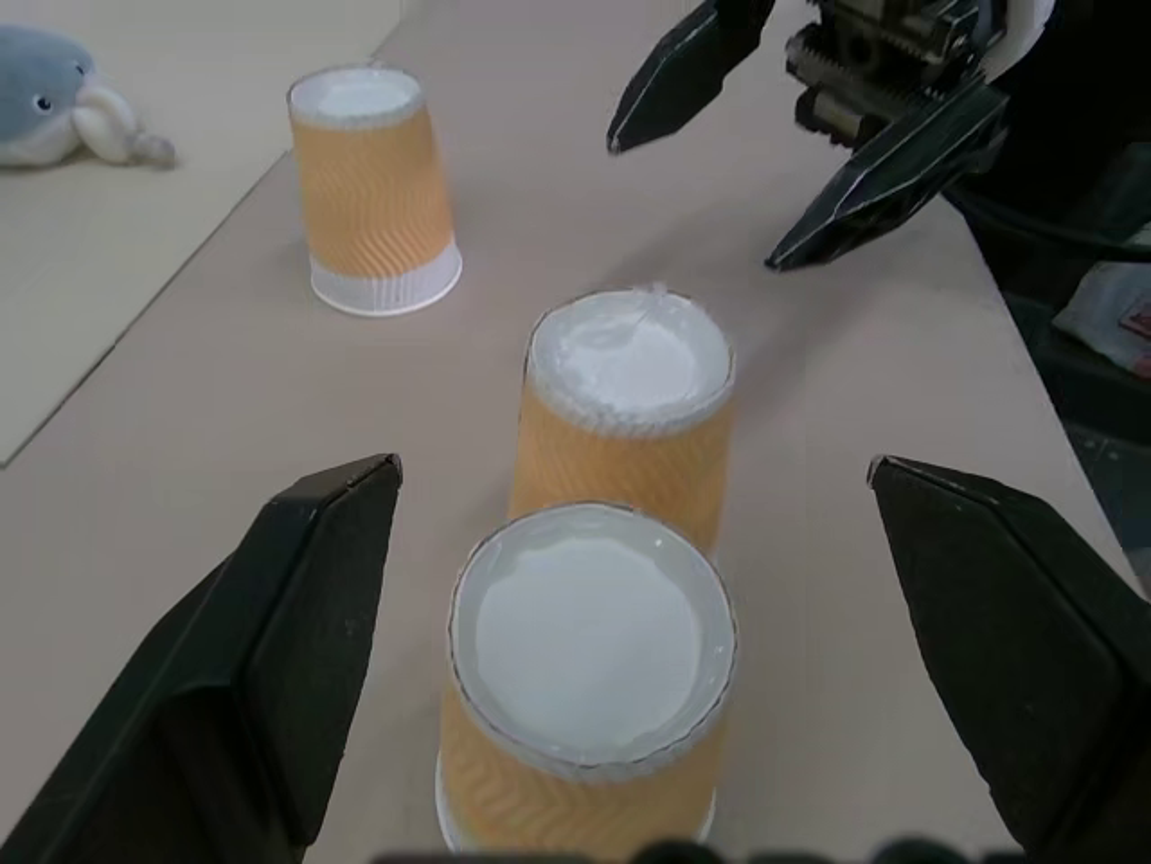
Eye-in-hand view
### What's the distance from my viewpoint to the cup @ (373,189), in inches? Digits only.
11.4

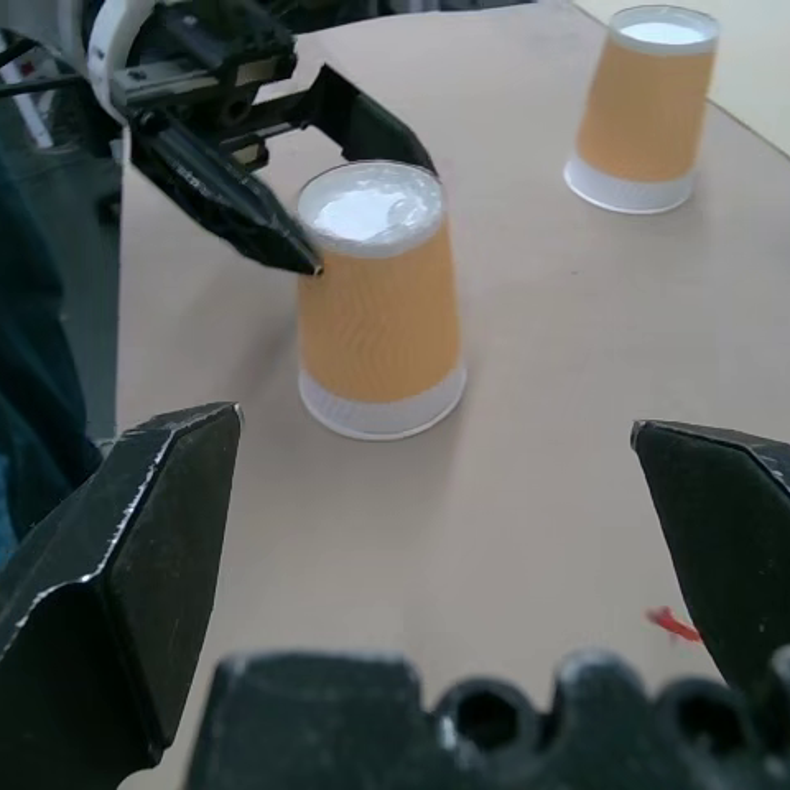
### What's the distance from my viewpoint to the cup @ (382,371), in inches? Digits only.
9.7

